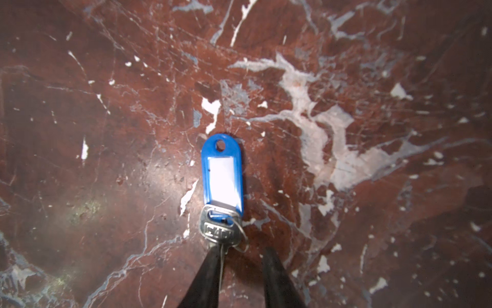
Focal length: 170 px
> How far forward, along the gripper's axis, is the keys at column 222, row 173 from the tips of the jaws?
approx. 0.018 m
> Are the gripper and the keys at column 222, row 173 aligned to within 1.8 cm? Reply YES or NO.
NO
